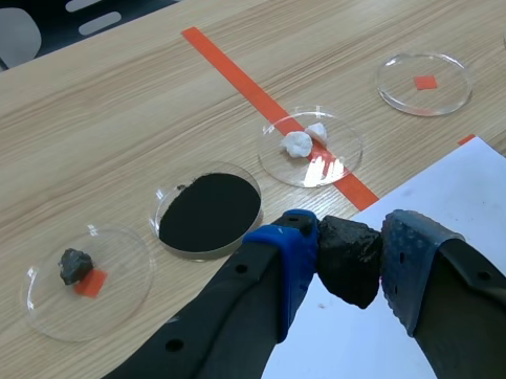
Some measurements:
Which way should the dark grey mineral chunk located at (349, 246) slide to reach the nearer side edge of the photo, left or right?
right
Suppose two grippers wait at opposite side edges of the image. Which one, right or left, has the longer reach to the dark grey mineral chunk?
left
